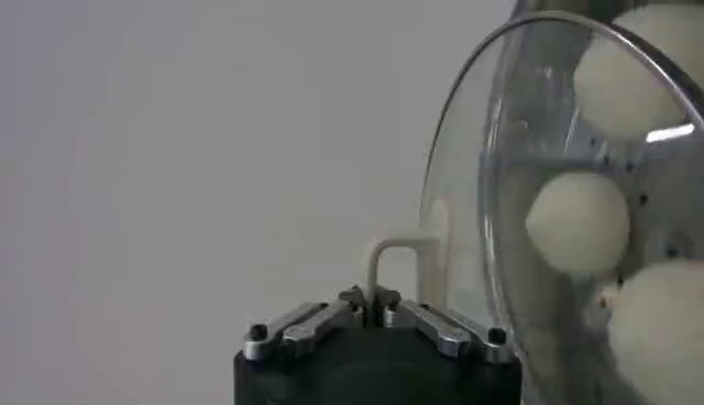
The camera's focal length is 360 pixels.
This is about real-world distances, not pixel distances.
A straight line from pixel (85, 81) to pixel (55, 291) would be 11.3 in long.
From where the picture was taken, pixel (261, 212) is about 18.8 in away.
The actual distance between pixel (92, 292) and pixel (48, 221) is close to 4.5 in.
